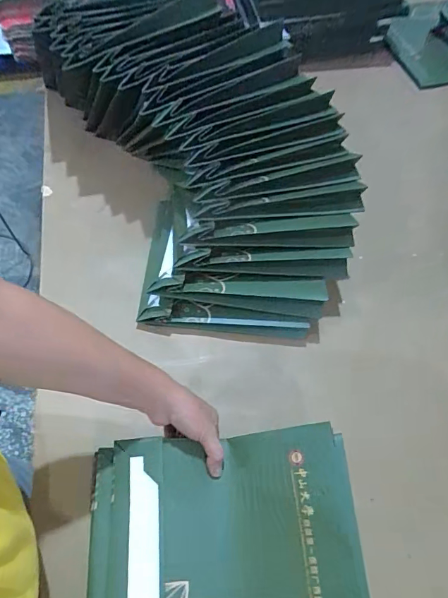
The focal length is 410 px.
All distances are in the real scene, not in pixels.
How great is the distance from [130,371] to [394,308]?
1.506 feet

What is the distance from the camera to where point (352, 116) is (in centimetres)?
108.3

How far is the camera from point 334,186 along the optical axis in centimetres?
63.9

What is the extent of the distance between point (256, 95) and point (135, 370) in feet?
1.570

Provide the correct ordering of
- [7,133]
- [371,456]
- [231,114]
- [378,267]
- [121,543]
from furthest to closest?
[7,133], [378,267], [231,114], [371,456], [121,543]

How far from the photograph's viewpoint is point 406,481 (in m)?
0.549

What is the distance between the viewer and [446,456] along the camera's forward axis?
0.548 m

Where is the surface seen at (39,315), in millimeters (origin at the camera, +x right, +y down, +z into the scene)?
(-166, 16, 364)

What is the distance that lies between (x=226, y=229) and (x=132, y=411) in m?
0.293

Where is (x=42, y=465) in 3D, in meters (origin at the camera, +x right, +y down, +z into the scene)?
(-0.239, 0.220, 0.507)

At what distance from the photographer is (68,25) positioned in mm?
685

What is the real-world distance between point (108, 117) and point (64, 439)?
551 millimetres

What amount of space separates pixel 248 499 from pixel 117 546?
0.509ft

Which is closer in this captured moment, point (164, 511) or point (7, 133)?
point (164, 511)

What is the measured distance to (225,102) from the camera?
653 millimetres

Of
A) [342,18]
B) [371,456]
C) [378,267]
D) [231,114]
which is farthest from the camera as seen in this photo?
[342,18]

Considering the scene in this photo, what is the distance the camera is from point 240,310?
0.625m

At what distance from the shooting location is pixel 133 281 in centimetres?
70.7

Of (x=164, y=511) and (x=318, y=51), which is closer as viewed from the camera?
(x=164, y=511)

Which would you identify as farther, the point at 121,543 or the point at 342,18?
the point at 342,18

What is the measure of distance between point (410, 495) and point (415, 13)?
3.475ft

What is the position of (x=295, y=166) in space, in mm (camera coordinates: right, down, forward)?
(106, -191, 643)

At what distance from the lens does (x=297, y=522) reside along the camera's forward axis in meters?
0.419
